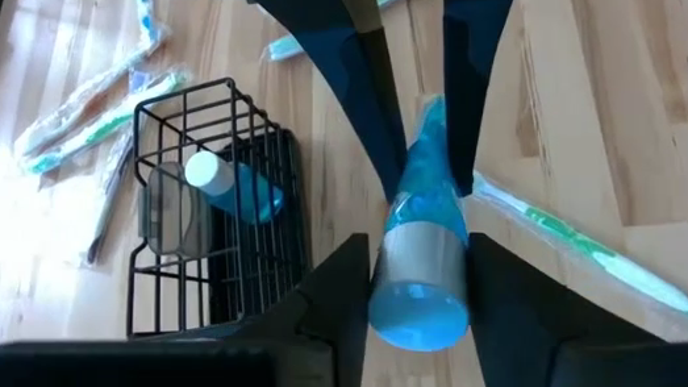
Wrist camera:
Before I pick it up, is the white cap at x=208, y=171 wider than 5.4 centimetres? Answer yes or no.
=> no
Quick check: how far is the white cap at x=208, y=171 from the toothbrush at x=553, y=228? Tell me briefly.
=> Estimated: 22.6 centimetres.
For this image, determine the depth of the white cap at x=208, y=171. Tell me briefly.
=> Close to 25.2 centimetres.
